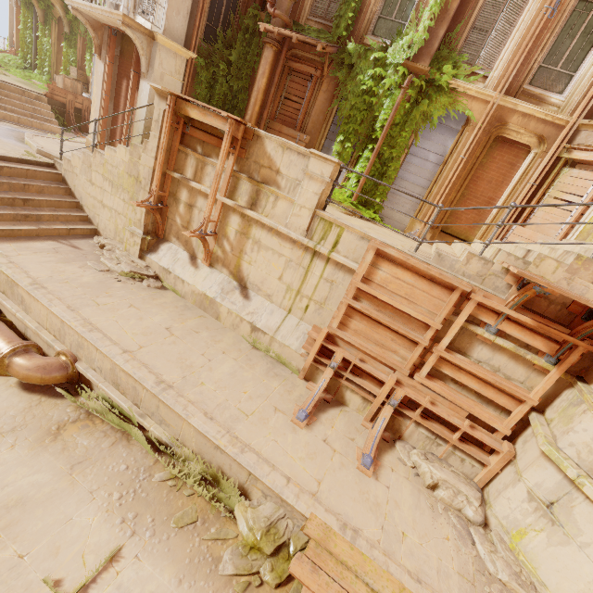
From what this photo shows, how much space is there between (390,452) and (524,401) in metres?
2.64

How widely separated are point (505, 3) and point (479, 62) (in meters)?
1.66

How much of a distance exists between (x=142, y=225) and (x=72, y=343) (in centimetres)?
367

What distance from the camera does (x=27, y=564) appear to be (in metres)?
3.55

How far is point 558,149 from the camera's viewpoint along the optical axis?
866 centimetres

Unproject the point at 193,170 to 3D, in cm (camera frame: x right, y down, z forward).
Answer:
(-262, -321, 752)

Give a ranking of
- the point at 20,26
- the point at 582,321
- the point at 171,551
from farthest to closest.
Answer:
the point at 20,26 > the point at 582,321 > the point at 171,551

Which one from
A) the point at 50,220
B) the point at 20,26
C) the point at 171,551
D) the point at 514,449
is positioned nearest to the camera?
the point at 171,551

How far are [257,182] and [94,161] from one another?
18.4 feet

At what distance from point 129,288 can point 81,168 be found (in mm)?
4671

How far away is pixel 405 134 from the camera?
980 cm

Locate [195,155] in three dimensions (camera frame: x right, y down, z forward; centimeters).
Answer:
(-249, -351, 736)

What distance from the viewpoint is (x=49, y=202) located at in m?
8.72

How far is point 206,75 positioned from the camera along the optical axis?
10641 millimetres

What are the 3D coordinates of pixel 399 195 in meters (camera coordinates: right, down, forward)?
(3.76, -3.66, 10.78)

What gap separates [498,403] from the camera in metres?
5.65

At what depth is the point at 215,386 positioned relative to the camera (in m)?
5.73

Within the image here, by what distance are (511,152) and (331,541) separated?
1163 centimetres

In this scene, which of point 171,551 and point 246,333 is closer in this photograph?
point 171,551

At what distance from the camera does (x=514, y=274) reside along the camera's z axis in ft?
17.0

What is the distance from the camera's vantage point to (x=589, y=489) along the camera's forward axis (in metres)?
4.05

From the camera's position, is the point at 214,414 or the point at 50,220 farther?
the point at 50,220

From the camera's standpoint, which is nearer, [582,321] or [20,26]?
[582,321]
